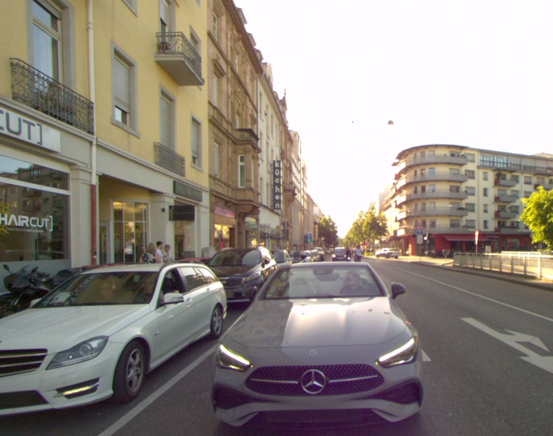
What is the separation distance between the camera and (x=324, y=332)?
3338mm

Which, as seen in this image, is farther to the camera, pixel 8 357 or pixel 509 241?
pixel 509 241

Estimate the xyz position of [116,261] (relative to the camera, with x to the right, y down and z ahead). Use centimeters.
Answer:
(-635, 187, 1685)

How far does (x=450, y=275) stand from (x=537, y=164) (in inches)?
2326

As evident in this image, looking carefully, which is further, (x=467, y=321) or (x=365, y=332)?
(x=467, y=321)

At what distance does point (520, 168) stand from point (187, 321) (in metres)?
73.4

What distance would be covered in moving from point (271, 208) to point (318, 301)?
3050cm

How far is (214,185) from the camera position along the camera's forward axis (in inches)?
820

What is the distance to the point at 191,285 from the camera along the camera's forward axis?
6.36 metres

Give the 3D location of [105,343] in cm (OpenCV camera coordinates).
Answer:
(-168, 130, 407)

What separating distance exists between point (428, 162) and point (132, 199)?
52.9 meters

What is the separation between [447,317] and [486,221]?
6179cm

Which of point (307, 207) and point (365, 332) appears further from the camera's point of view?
point (307, 207)

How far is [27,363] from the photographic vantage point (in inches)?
145

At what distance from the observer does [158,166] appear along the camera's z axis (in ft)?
48.8

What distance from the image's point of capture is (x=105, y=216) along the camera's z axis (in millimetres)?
14716

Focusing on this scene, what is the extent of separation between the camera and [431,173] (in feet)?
188

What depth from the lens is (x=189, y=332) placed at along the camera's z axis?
576 centimetres

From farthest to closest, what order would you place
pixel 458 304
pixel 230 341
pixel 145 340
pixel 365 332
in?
pixel 458 304
pixel 145 340
pixel 230 341
pixel 365 332

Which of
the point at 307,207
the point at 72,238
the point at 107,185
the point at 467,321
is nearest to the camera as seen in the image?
the point at 467,321

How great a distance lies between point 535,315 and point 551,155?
8072 cm

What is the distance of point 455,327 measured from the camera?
22.8 feet

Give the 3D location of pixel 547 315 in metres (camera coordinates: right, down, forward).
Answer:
(6.56, 2.33, 7.90)
